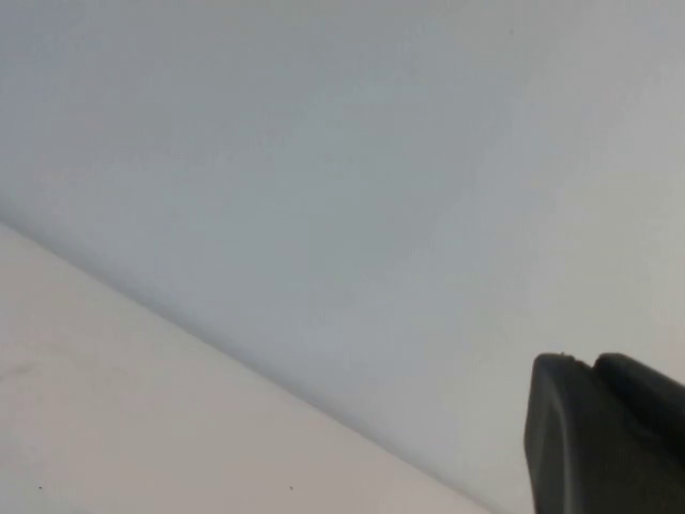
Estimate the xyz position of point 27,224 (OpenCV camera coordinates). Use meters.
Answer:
(-0.319, -0.042, 0.669)

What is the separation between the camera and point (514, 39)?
0.58 meters

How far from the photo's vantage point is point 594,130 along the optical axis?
601 mm

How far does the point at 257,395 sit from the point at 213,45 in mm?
335

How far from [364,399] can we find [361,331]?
0.256 feet

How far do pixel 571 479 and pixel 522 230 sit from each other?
59.7cm

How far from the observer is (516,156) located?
0.61 meters

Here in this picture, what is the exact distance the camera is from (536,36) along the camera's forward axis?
0.57 meters

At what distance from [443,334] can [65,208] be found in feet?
1.34

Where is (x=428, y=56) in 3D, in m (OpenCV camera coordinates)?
(0.082, -0.191, 0.591)

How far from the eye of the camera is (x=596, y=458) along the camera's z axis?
68 mm

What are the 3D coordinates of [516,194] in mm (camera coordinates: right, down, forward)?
(172, -69, 626)

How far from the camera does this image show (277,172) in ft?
2.10

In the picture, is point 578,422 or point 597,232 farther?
point 597,232

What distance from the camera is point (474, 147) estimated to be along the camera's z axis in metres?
0.62

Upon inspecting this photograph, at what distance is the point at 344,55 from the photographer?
594mm

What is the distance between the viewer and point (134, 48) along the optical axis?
1.990 ft

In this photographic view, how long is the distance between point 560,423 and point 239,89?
0.57m

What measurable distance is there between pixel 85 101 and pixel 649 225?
553mm

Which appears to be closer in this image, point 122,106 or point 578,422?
point 578,422

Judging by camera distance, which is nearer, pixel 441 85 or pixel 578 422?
pixel 578 422
